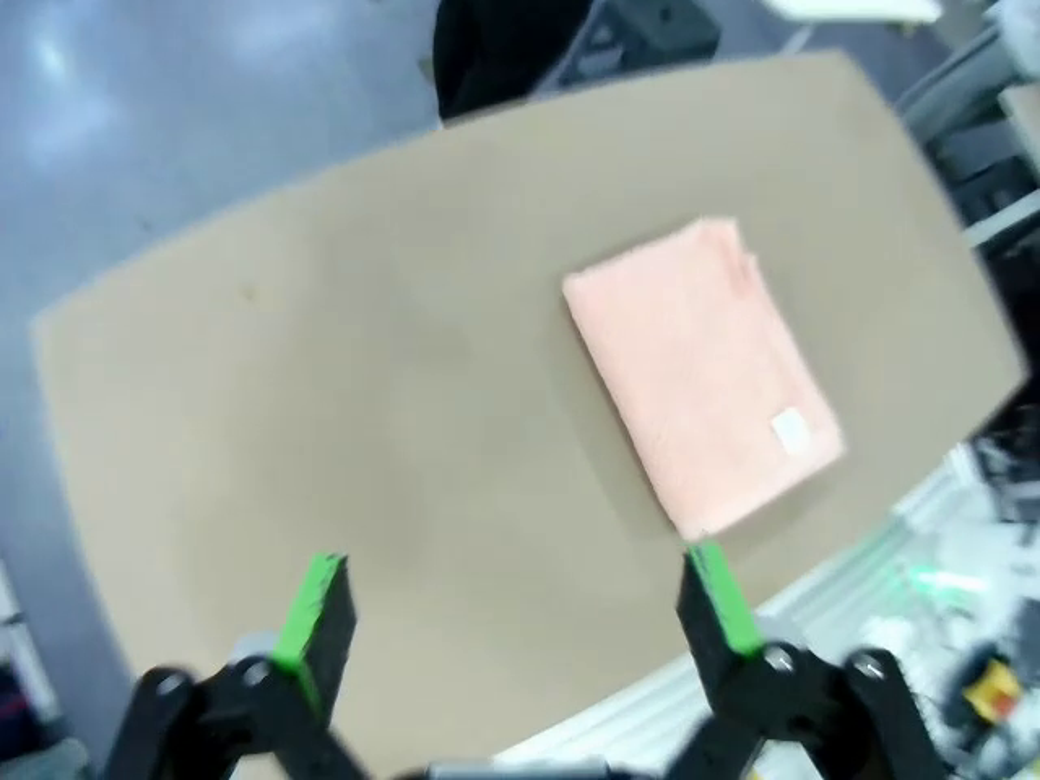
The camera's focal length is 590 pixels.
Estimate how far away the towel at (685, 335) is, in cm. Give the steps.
Physical size: about 26.1 cm
Endpoints: (641, 246), (768, 500)
Size in pixels = sqrt((768 - 641)^2 + (500 - 246)^2) = 284 px
Distance = focal length * physical size / size in pixels = 590 * 26.1 / 284 = 54.2 cm
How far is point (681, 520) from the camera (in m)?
0.498
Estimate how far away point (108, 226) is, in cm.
136.8
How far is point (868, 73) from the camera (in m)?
1.963
